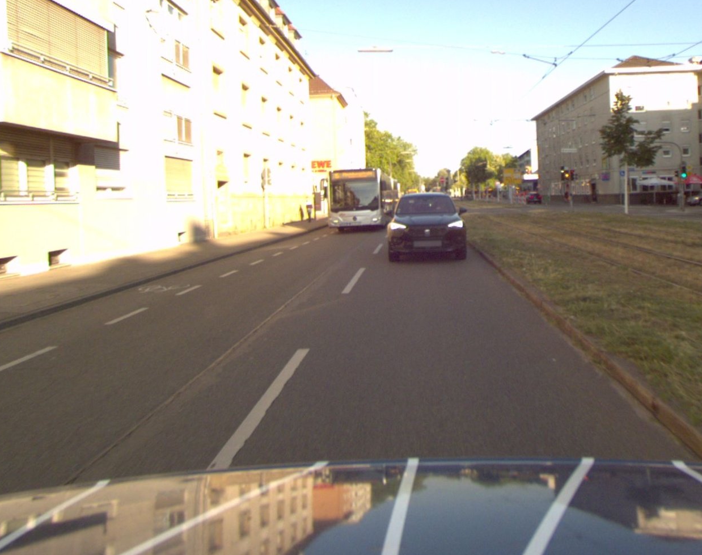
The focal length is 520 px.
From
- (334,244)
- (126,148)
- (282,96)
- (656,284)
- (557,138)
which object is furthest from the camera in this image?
(557,138)

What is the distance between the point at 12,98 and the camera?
10022 millimetres

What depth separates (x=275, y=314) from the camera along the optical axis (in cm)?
788

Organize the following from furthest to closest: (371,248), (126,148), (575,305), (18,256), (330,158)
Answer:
(330,158) > (371,248) > (126,148) > (18,256) > (575,305)

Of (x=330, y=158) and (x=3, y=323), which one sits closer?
(x=3, y=323)

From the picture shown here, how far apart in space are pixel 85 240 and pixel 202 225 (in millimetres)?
6767

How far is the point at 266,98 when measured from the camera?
28415 millimetres

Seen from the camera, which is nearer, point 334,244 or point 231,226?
point 334,244

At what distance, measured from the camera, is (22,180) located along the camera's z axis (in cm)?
1181

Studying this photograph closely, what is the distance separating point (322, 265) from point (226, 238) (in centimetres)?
1048

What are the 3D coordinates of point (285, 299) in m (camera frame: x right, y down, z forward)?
(-1.01, 0.32, 8.93)

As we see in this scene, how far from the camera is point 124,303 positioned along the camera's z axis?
9.71 m

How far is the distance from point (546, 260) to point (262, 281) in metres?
6.77

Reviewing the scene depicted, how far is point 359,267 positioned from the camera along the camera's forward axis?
12.6 metres

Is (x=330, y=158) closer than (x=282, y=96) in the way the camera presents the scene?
No

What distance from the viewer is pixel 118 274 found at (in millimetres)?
12687

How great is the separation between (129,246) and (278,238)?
7.82 meters

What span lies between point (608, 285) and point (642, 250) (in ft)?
19.5

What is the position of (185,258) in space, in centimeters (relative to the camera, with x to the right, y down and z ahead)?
(-459, -65, 1555)

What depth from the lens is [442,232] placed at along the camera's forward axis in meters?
12.4

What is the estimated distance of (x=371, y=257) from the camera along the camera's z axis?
47.6 feet

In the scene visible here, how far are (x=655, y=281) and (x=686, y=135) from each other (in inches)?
2159

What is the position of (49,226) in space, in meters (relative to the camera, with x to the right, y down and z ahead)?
(-6.63, -1.25, 12.48)
